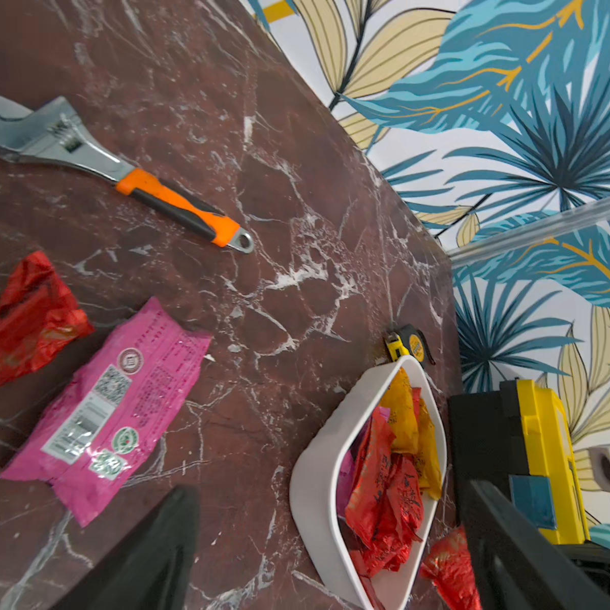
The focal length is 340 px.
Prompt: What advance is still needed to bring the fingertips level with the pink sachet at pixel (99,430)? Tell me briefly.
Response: Roughly 7.8 cm.

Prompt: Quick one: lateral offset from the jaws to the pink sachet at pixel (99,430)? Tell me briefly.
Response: Best guess: 12.9 cm to the left.

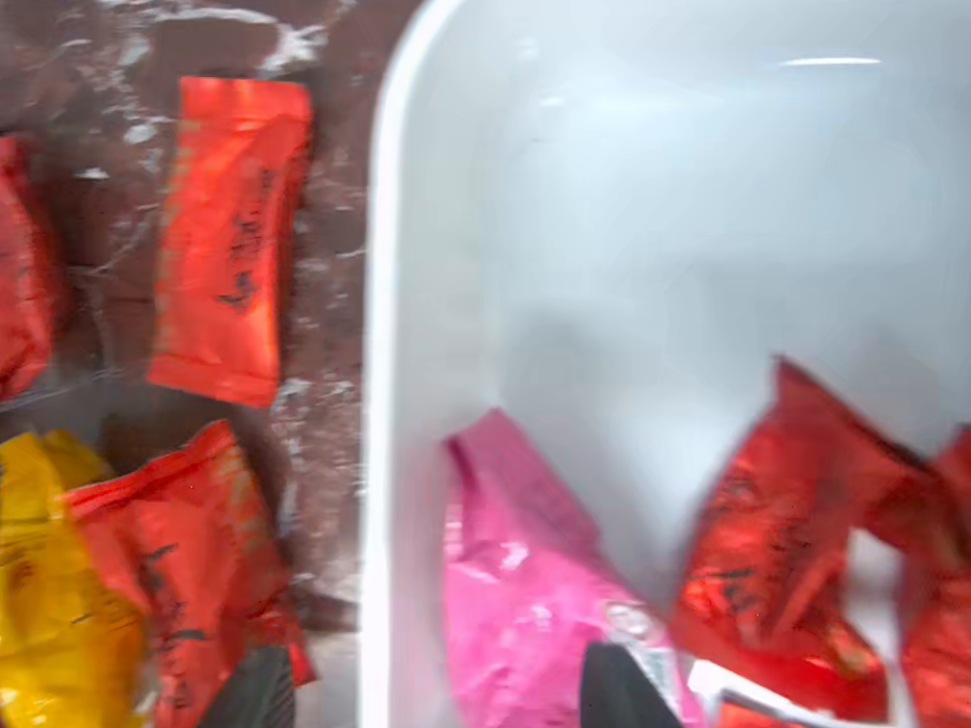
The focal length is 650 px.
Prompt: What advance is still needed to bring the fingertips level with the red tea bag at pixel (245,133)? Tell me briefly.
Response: Roughly 17.0 cm.

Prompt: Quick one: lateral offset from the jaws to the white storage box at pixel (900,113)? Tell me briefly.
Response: Best guess: 12.5 cm to the right.

